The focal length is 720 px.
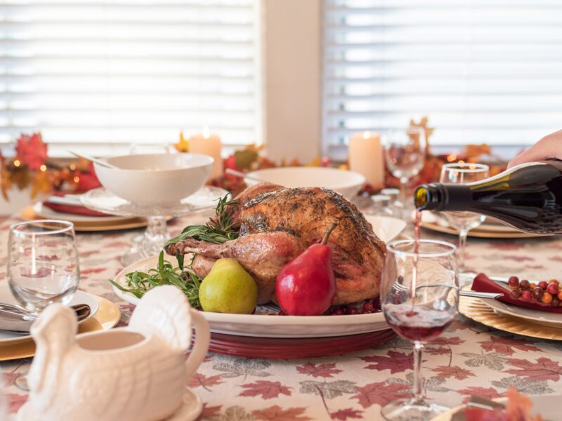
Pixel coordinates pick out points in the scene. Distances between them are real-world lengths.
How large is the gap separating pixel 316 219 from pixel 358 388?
0.29 metres

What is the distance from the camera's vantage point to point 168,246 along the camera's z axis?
115 cm

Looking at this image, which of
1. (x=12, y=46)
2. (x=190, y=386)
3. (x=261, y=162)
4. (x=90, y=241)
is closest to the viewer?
(x=190, y=386)

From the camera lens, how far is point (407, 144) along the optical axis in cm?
198

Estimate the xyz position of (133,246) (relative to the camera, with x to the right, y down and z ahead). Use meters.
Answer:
(-0.34, 0.08, 1.65)

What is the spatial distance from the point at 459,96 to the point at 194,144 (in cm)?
147

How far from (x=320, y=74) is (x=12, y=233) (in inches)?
87.3

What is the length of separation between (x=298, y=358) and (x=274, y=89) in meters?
2.15

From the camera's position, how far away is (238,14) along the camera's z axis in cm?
309

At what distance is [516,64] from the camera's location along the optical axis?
3125 millimetres

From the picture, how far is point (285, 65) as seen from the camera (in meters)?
2.98

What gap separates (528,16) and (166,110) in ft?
5.29

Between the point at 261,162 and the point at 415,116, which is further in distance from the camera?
the point at 415,116

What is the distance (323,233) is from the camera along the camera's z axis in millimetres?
1076

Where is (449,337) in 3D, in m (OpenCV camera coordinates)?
(0.25, 0.19, 1.07)

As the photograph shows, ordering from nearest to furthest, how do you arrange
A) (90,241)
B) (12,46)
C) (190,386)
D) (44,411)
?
(44,411) → (190,386) → (90,241) → (12,46)

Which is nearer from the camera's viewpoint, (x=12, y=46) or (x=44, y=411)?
(x=44, y=411)

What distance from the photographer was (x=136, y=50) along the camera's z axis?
3.12 meters

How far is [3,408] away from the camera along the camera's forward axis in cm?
57

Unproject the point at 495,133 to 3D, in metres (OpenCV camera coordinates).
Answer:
(0.95, -0.34, 3.19)

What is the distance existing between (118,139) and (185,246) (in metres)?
2.20

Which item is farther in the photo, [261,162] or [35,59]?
[35,59]

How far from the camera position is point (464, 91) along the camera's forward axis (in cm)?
313
